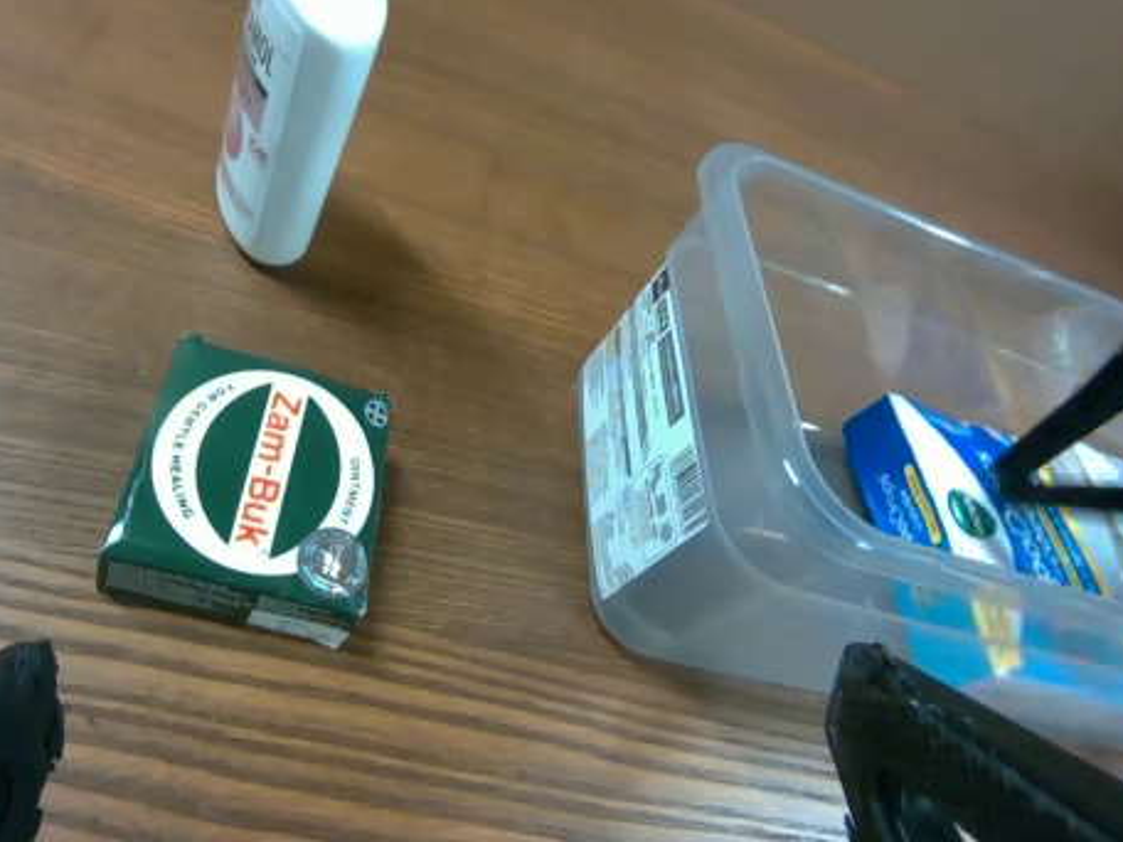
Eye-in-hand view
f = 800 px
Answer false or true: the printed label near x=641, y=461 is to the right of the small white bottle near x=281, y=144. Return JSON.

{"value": "true"}

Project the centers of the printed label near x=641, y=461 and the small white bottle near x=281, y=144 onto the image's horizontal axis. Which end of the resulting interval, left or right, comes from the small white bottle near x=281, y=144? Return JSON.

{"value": "left"}

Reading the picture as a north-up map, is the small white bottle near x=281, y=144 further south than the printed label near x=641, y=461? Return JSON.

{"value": "no"}

